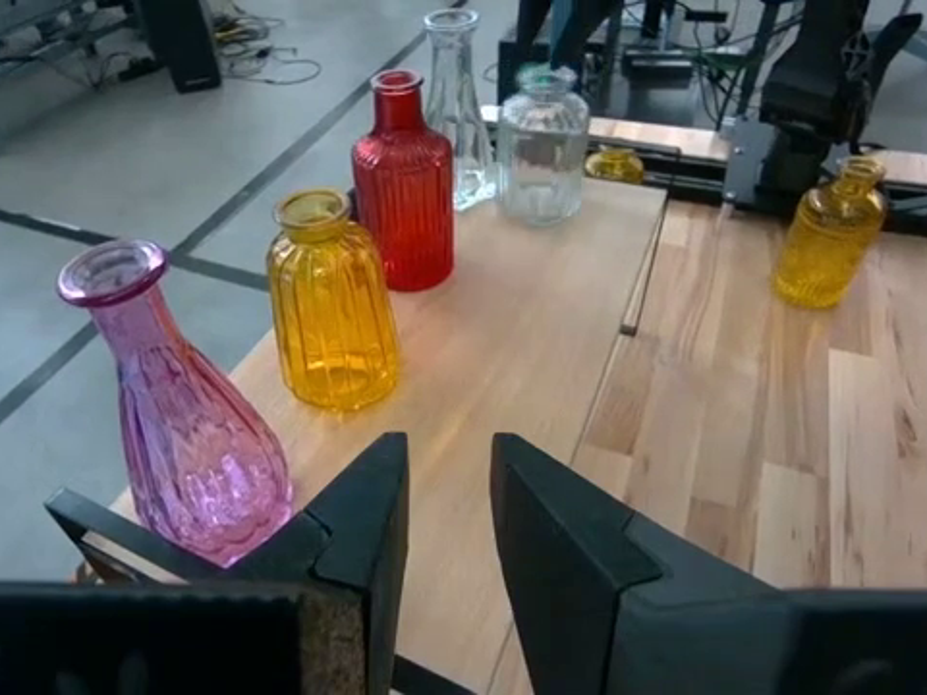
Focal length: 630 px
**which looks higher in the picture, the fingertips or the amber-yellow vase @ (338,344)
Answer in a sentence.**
The amber-yellow vase @ (338,344) is higher in the picture.

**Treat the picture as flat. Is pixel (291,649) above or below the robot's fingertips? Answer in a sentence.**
In the picture, pixel (291,649) is below the robot's fingertips.

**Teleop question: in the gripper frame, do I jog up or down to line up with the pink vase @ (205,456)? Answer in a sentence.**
Move the gripper down.

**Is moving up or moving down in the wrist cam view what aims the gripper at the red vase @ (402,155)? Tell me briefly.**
Needs to go up.

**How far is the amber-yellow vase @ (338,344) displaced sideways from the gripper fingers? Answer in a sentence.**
It comes to 4.1 centimeters left.

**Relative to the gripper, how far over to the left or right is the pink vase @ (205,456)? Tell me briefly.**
Should be 8.6 centimeters left.

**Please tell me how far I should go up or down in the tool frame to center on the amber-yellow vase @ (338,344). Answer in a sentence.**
The gripper should go 4.6 centimeters down.

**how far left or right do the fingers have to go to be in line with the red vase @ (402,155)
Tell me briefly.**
Probably 1.0 centimeters left.

